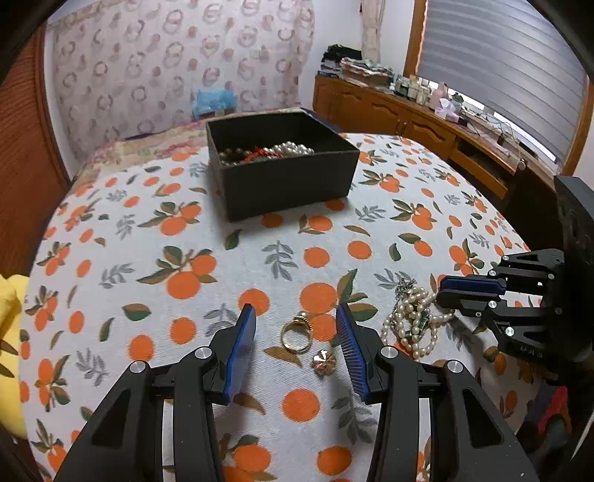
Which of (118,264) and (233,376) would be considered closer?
(233,376)

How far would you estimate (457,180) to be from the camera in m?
0.324

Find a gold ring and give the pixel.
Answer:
(296, 334)

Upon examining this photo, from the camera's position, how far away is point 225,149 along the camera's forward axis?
253 millimetres

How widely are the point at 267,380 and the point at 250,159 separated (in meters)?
0.197

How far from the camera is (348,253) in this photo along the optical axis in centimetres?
18.7

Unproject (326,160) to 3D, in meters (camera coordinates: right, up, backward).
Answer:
(0.026, 0.080, -0.186)

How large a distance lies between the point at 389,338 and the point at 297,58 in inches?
89.92

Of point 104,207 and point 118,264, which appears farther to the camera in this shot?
point 104,207

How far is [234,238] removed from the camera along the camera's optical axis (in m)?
0.185

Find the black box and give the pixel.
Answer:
(282,174)

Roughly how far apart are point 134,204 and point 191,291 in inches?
5.70

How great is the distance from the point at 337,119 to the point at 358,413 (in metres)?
2.124

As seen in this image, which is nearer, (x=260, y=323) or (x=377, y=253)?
(x=260, y=323)

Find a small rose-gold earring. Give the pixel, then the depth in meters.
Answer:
(322, 359), 0.129 meters

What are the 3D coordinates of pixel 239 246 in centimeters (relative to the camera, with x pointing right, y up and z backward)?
(-4.6, 0.5, -18.1)

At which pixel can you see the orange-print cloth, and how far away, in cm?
(149, 260), 16.2 cm

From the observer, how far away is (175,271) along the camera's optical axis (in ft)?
0.520

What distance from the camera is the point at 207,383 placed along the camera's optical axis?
64mm

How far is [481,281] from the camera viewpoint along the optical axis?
138 millimetres

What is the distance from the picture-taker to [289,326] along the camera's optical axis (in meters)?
0.142
